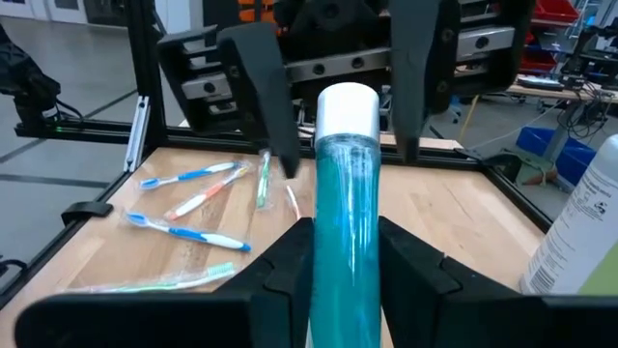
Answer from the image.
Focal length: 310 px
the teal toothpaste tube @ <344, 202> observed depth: 0.09 meters.
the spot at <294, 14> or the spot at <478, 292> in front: The spot at <478, 292>.
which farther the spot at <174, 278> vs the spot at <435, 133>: The spot at <435, 133>.
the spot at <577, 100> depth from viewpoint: 2.23 meters.
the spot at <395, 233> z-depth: 0.09 meters.
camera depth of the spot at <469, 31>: 0.15 meters.
